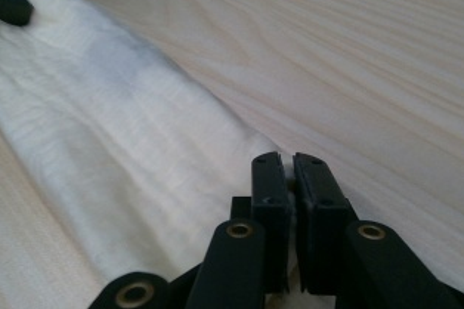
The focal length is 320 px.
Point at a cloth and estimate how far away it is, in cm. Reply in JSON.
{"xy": [135, 151], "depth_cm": 11.6}
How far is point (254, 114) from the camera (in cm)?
13.8
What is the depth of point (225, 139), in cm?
11.1
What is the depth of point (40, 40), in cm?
16.5
